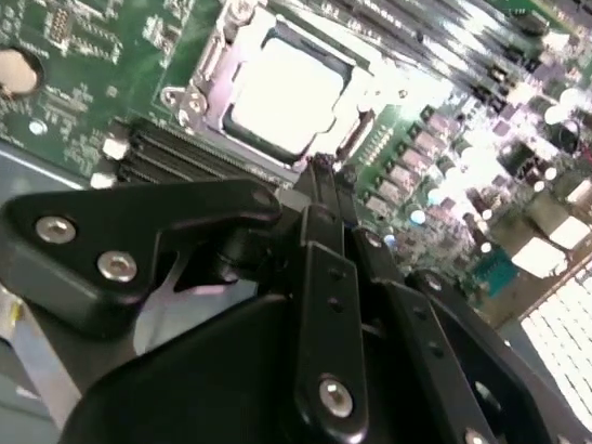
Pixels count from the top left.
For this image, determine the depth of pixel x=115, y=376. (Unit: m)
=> Maybe 0.059 metres.
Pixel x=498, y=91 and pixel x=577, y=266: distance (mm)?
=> Estimated: 96 millimetres.
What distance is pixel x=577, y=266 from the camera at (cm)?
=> I'd estimate 21.2 centimetres.
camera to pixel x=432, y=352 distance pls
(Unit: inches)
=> It's about 3.3 inches away.
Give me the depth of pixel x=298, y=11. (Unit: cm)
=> Its depth is about 17.9 centimetres.
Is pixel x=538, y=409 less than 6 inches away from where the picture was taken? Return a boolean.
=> True
